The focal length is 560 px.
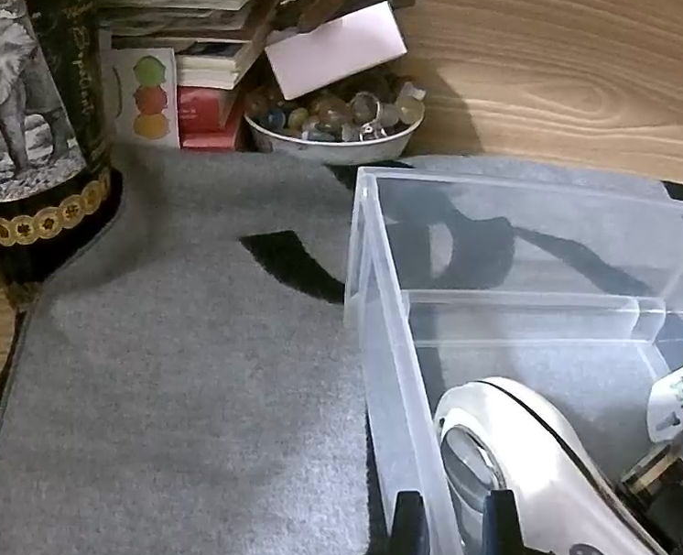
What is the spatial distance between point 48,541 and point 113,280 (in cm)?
11.8

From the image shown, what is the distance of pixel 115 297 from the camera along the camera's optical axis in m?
0.240

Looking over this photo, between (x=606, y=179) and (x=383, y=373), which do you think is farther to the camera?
(x=606, y=179)

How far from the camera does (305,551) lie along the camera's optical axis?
165 mm

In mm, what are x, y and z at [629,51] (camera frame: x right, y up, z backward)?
(196, 173, -348)

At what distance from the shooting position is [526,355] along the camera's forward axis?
9.28 inches

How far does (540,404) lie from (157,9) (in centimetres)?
23.2

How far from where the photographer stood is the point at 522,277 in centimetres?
23.0

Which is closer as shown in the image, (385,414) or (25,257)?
(385,414)

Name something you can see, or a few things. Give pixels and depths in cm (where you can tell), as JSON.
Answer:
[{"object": "grey mat", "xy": [140, 417], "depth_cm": 20.2}, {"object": "clear bin", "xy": [389, 363]}, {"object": "wine bottle", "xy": [23, 50]}]

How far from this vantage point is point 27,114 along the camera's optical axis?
0.611 feet

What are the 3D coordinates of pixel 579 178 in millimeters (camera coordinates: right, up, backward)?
(160, 73, -361)

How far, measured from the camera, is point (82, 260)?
229 mm

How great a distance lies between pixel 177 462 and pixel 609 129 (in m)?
0.374

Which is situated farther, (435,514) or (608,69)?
(608,69)

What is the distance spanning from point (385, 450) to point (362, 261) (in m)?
0.063

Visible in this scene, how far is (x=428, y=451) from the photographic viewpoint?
115 mm

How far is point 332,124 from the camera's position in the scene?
0.979 ft
